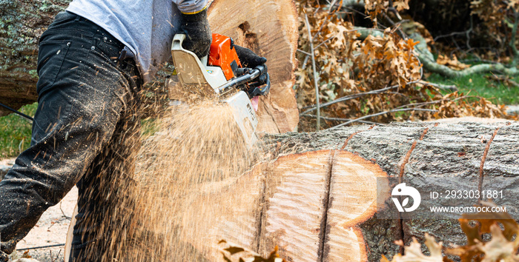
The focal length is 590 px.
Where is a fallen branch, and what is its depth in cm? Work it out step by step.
Location: (315, 72)
Edge pixels: (305, 13), (319, 129)
Size in pixels = sqrt((319 - 305)^2 + (129 - 13)^2) = 117 px
True size: about 37.2 cm
Depth = focal length * true size / size in pixels = 590 * 37.2 / 117 = 187.6 cm
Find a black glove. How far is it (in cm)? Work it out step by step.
Location: (257, 64)
Edge pixels: (244, 47), (264, 95)
Size in pixels = sqrt((264 - 244)^2 + (95 - 47)^2) = 52 px
True size: about 13.0 cm
Depth = focal length * true size / size in pixels = 590 * 13.0 / 52 = 147.5 cm
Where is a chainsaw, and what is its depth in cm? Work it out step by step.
Location: (223, 79)
Edge pixels: (174, 36), (257, 121)
Size in pixels = sqrt((257 - 174)^2 + (121 - 36)^2) = 119 px
True size: about 26.8 cm
Depth = focal length * true size / size in pixels = 590 * 26.8 / 119 = 132.9 cm
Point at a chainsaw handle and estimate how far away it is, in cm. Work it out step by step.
Location: (242, 78)
Edge pixels: (219, 90), (264, 67)
Size in pixels = sqrt((264 - 219)^2 + (90 - 67)^2) = 51 px
True size: about 12.0 cm
Depth = focal length * true size / size in pixels = 590 * 12.0 / 51 = 138.8 cm
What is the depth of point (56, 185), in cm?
110.2
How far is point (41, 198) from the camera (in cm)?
108.8
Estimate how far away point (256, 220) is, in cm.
114.8
